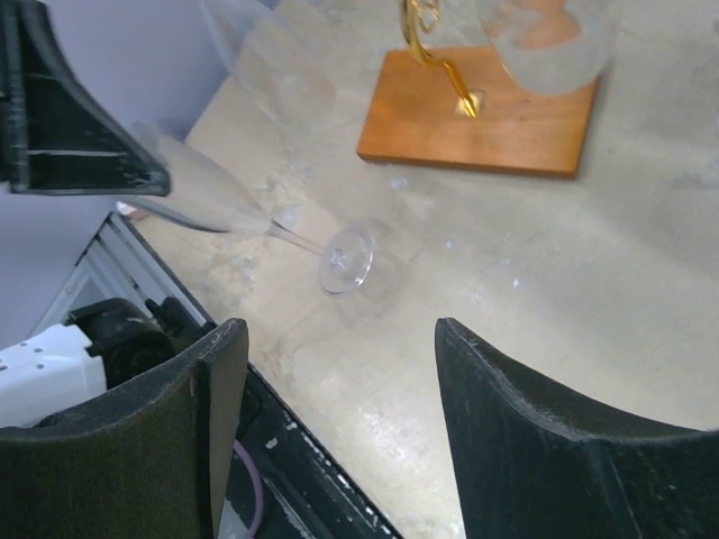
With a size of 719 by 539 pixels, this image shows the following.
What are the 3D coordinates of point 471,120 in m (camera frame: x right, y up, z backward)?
(0.104, 0.139, -0.459)

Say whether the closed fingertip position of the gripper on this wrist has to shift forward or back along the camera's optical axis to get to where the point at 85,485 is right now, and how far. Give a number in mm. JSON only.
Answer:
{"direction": "back", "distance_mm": 94}

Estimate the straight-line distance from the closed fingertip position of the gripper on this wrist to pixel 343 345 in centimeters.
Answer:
33.9

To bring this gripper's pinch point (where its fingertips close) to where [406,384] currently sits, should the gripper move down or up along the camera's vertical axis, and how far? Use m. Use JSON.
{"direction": "down", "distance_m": 0.087}

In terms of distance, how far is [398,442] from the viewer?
0.43 meters

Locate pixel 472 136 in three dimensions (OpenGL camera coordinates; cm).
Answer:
(10.4, 12.3, -45.5)

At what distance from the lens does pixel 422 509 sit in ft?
1.35

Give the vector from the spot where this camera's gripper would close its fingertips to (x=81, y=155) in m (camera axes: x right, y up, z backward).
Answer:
(-0.152, 0.083, -0.123)

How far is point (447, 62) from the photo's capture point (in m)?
0.40

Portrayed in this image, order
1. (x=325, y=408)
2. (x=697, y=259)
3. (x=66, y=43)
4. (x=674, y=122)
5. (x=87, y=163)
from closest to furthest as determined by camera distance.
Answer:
(x=87, y=163) < (x=697, y=259) < (x=674, y=122) < (x=325, y=408) < (x=66, y=43)

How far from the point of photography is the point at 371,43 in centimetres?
56.2

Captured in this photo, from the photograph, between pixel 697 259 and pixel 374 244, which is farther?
pixel 374 244

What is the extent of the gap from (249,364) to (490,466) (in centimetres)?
46.4

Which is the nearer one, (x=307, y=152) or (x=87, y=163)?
(x=87, y=163)

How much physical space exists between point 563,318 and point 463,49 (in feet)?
0.91

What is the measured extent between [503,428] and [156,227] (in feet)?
2.12

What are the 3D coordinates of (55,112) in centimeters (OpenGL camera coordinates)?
(-16.5, 8.5, -25.9)

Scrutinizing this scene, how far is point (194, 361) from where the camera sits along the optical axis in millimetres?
104

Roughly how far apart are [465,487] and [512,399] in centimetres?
4.0

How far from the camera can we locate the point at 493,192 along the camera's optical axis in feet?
1.49

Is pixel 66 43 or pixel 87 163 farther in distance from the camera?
pixel 66 43

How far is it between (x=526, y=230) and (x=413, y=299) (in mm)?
117

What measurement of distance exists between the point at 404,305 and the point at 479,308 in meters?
0.07

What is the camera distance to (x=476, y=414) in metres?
0.10

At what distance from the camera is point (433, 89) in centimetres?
48.6

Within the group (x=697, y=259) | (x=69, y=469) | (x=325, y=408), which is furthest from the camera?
(x=325, y=408)

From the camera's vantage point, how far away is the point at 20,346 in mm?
394
